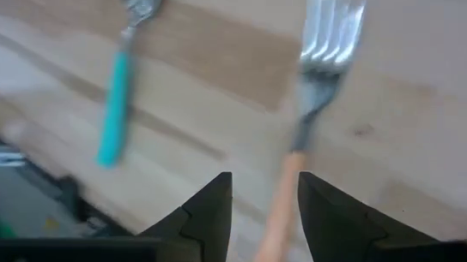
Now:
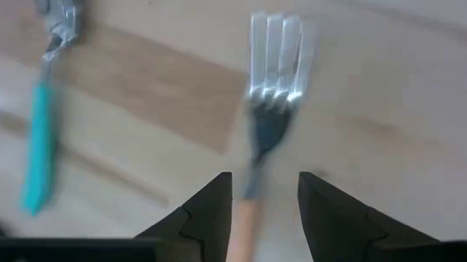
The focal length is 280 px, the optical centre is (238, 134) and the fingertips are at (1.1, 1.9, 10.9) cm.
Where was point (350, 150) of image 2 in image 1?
[391, 107]
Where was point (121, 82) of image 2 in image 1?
[189, 52]
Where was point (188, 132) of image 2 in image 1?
[245, 94]
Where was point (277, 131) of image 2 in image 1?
[327, 91]
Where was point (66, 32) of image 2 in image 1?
[146, 9]
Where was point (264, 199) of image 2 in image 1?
[312, 153]
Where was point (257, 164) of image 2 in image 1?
[306, 122]
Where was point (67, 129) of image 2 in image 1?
[139, 95]
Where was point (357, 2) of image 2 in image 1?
out of view
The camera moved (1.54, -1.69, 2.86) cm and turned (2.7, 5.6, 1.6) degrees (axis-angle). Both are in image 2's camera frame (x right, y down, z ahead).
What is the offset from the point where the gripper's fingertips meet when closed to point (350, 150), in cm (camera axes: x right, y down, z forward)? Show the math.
Match in image 1: (391, 107)
Lens distortion: small
Without the rotation = (391, 107) rotated by (-2.7, -5.6, -1.6) degrees = (356, 118)
Shift in y = 118 − 150 = -32 px
Pixels from centre = 118 − 134 = -16 px
Depth = (focal length × move down − pixels from centre × move ahead) ÷ shift = (280 × (-1.69) − (-16) × 2.86) ÷ (-32) = (-473.2 − (-45.76)) ÷ (-32) = -427.44 ÷ (-32) = 13.4 cm
Right of the camera = (x − centre x) × depth ÷ focal length = (350 − 238) × 13.4 ÷ 280 = 5.4 cm
Down from the camera = (y − centre y) × depth ÷ focal length = (150 − 134) × 13.4 ÷ 280 = 0.8 cm
From the fingertips = (right, down, depth) − fingertips = (5.4, 0.8, 13.4) − (1.1, 1.9, 10.9) = (4.3, -1.1, 2.5) cm
Between the fingers? no
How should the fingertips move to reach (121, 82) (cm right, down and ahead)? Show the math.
Match in image 1: (189, 52)
Lens distortion: small
Without the rotation = (189, 52) rotated by (-2.7, -5.6, -1.6) degrees = (159, 66)
Shift in x = 159 − 121 = 38 px
Pixels from centre = 159 − 238 = -79 px
Depth = (focal length × move right − pixels from centre × move ahead) ÷ shift = (280 × 1.54 − (-79) × 2.86) ÷ 38 = (431.2 − (-225.94)) ÷ 38 = 657.14 ÷ 38 = 17.3 cm
Right of the camera = (x − centre x) × depth ÷ focal length = (121 − 238) × 17.3 ÷ 280 = -7.2 cm
Down from the camera = (y − centre y) × depth ÷ focal length = (82 − 134) × 17.3 ÷ 280 = -3.2 cm
From the fingertips = (right, down, depth) − fingertips = (-7.2, -3.2, 17.3) − (1.1, 1.9, 10.9) = (-8.3, -5.1, 6.4) cm
Between the fingers? no
